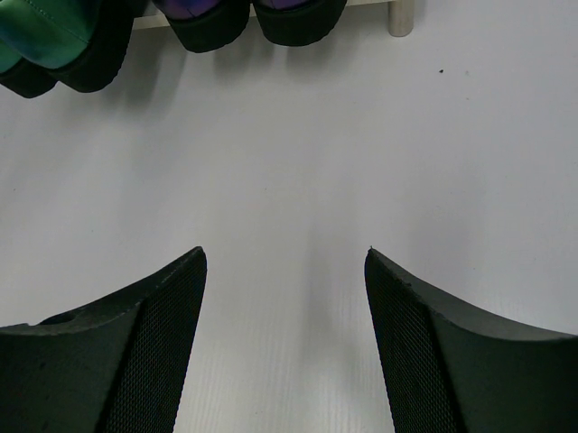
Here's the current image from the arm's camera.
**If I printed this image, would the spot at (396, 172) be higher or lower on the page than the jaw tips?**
higher

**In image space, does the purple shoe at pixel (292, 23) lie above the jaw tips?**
yes

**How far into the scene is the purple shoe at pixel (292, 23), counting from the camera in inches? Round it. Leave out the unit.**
11

